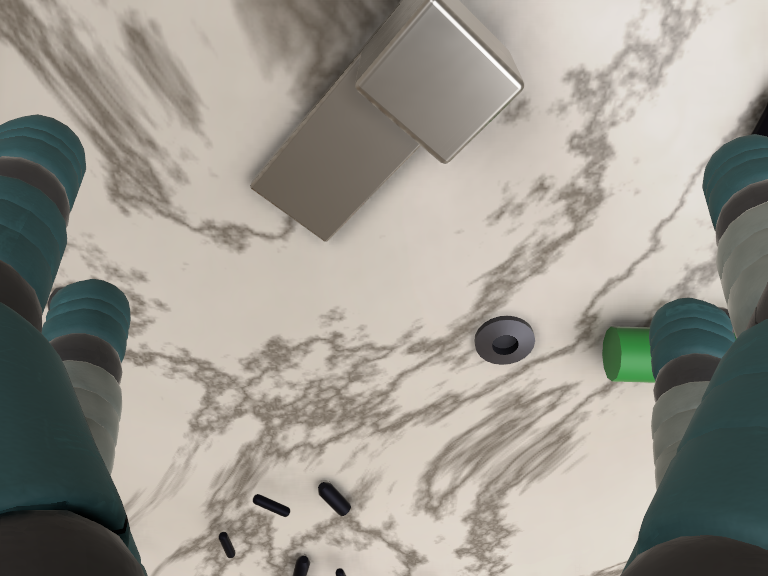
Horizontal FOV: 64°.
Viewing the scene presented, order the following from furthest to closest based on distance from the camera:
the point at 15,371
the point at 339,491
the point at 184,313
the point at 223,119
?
the point at 339,491
the point at 184,313
the point at 223,119
the point at 15,371

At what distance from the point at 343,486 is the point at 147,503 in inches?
6.24

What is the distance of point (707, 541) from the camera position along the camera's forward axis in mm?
47

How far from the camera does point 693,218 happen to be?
12.76 inches

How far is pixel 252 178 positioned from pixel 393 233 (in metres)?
0.079

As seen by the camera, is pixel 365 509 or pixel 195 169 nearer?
pixel 195 169

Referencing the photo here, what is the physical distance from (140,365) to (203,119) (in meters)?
0.179

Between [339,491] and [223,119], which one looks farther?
[339,491]

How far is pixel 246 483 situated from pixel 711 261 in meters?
0.352

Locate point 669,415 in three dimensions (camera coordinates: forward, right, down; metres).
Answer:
(0.111, 0.051, 0.023)

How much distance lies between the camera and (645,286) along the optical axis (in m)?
0.351

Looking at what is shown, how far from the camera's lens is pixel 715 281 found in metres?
0.347

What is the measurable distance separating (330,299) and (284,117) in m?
0.111

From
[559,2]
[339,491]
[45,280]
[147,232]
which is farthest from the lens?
[339,491]

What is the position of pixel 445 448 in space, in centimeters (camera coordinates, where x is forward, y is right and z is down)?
(43.9, 4.4, 11.4)

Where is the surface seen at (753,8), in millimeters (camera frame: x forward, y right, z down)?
(264, 157, -119)

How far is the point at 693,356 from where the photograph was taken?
11.9 centimetres

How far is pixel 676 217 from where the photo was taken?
32.4 cm

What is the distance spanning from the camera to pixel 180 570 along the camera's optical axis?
21.51 inches

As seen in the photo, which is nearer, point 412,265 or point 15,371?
point 15,371

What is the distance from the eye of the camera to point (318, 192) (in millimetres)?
312

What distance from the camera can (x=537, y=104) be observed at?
29.1 cm

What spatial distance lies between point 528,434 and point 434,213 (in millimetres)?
188
